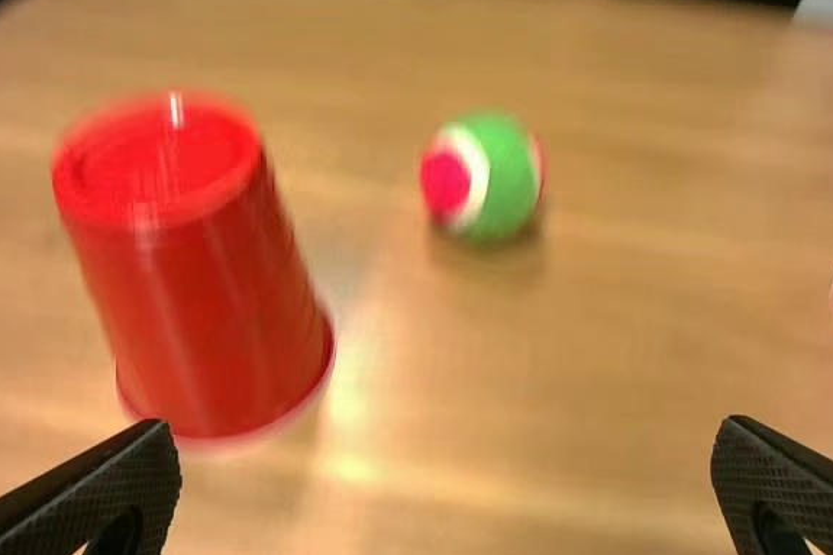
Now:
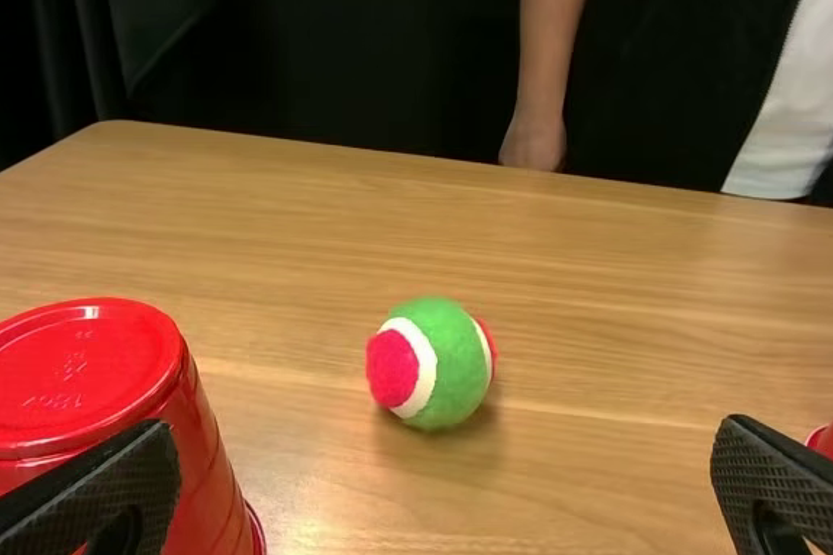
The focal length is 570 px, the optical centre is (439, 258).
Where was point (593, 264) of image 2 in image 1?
[648, 89]
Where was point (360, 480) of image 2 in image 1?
[415, 281]
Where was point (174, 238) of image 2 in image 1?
[224, 54]
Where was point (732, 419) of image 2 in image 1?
on the gripper
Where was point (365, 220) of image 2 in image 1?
[414, 38]
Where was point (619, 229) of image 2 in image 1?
[679, 53]
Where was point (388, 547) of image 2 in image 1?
[441, 335]
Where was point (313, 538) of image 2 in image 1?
[375, 325]
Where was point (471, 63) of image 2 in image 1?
out of view
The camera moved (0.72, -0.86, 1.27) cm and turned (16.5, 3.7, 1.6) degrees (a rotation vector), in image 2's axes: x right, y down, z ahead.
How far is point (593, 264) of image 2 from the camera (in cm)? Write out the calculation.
In image 1: (648, 89)
Lens distortion: small
Corrected for the turn = (648, 89) rotated by (-16.5, -3.7, -1.6) degrees = (597, 255)
Disparity in y = 255 − 264 = -9 px, too small to triangulate
Estimated depth ≈ 45.9 cm
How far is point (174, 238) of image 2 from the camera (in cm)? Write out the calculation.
In image 1: (224, 54)
Lens distortion: small
Corrected for the turn = (224, 54) rotated by (-16.5, -3.7, -1.6) degrees = (191, 230)
Disparity in x = 191 − 174 = 17 px
Pixels from centre = 191 − 439 = -248 px
Depth = (focal length × move right − pixels from centre × move ahead) / disparity = (570 × 0.72 − (-248) × 1.27) / 17 = (410.4 − (-314.96)) / 17 = 725.36 / 17 = 42.7 cm
